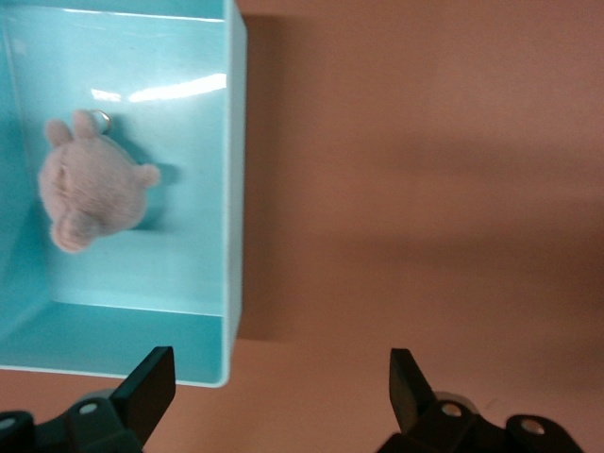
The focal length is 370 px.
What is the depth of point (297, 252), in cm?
38.7
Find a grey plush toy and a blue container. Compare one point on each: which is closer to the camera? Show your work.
Grey plush toy: pixel (90, 193), depth ≈ 31.8 cm
Blue container: pixel (228, 170), depth ≈ 26.5 cm
Compare the depths: 26.5 < 31.8
Answer: blue container
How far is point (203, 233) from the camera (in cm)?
38.4
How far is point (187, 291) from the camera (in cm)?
40.6
